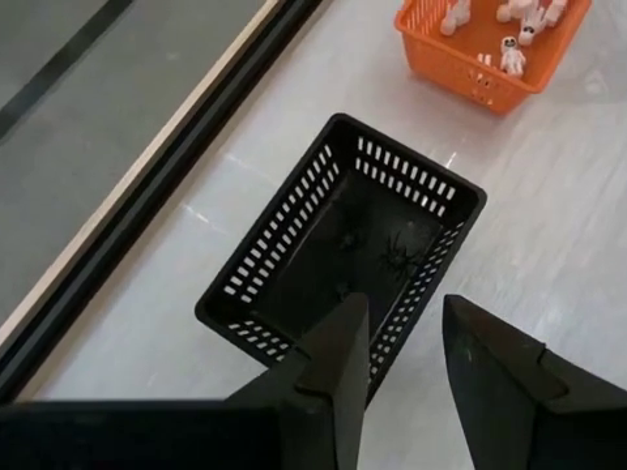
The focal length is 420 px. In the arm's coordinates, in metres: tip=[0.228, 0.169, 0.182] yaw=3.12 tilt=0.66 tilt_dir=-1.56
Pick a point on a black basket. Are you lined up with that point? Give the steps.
Black basket: pixel (362, 226)
Where the gripper would land if lowered vertically: (394, 347)
Error right in the image ≈ -0.020 m
Error up in the image ≈ 0.088 m
Image right, in the arm's axes = (cos(yaw), sin(yaw)) = (cos(3.12), sin(3.12)) = (-1.000, 0.022)
Image up, in the arm's axes = (-sin(yaw), cos(yaw)) = (-0.022, -1.000)
Move = error right × image right + error up × image up = -0.020 × (-1.000, 0.022) + 0.088 × (-0.022, -1.000) = (0.018, -0.088) m
Target = tip + move = (0.228, 0.169) + (0.018, -0.088) = (0.246, 0.081) m
Distance to move = √(0.018² + (-0.088)²) = 0.090 m
Lined up (within 0.02 m)? 0.090 ≥ 0.02, so no
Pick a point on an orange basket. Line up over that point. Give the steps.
Orange basket: pixel (440, 56)
Where the gripper would land if lowered vertically: (394, 347)
Error right in the image ≈ 0.038 m
Error up in the image ≈ 0.199 m
Image right, in the arm's axes = (cos(yaw), sin(yaw)) = (cos(3.12), sin(3.12)) = (-1.000, 0.022)
Image up, in the arm's axes = (-sin(yaw), cos(yaw)) = (-0.022, -1.000)
Move = error right × image right + error up × image up = 0.038 × (-1.000, 0.022) + 0.199 × (-0.022, -1.000) = (-0.042, -0.198) m
Target = tip + move = (0.228, 0.169) + (-0.042, -0.198) = (0.186, -0.029) m
Distance to move = √((-0.042)² + (-0.198)²) = 0.202 m
Lined up already (within 0.02 m)? 0.202 ≥ 0.02, so no
